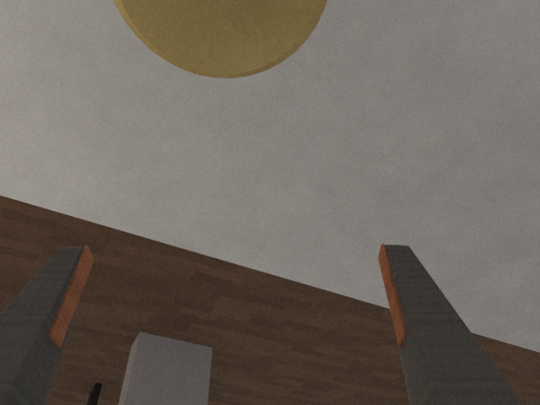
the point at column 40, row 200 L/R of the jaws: left
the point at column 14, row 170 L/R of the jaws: left
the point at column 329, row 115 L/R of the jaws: right
